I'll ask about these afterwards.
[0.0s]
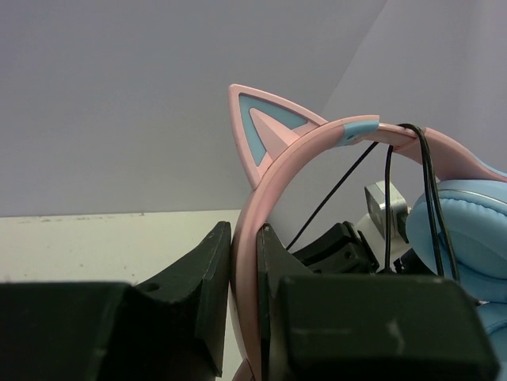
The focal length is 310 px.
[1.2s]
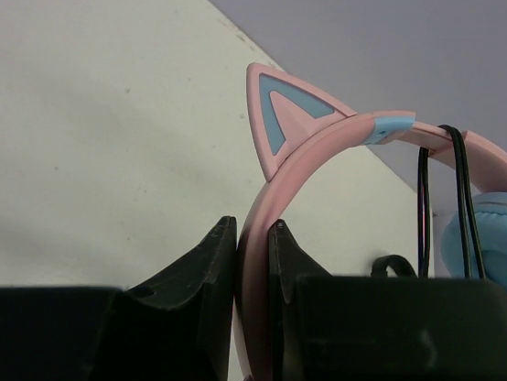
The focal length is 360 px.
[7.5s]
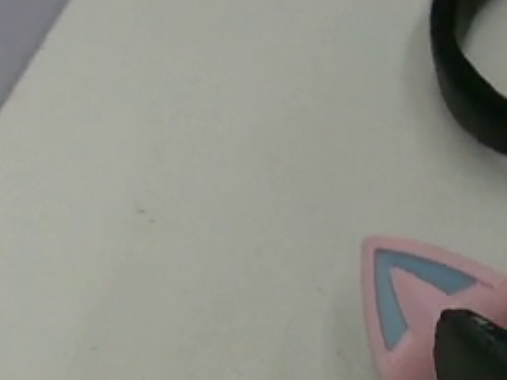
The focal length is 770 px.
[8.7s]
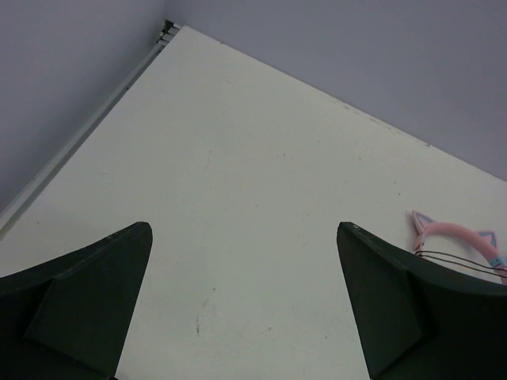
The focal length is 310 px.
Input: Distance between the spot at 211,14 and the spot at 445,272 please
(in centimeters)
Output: 71.4 cm
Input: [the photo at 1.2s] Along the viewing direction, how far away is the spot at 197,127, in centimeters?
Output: 49.3 cm
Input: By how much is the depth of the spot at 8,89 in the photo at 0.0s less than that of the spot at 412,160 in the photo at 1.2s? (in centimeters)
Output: 35.8 cm
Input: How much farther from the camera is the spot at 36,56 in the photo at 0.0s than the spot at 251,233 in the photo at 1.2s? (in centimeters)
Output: 30.6 cm
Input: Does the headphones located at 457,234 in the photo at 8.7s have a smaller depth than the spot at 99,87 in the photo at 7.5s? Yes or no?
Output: no
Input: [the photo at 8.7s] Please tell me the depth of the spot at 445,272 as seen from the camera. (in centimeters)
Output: 8.4 cm
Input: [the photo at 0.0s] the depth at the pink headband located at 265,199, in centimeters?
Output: 13.1 cm
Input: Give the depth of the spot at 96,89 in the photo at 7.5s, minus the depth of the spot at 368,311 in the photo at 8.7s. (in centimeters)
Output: 30.9 cm
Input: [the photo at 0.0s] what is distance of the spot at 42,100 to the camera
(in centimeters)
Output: 47.5 cm
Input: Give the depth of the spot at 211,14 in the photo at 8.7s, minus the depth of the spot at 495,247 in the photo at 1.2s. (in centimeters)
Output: 48.3 cm
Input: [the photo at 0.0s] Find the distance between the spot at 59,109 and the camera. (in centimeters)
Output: 49.6 cm
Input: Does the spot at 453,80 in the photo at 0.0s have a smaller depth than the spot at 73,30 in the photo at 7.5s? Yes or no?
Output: no
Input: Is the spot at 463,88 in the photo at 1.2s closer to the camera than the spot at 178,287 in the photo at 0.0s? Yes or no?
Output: no
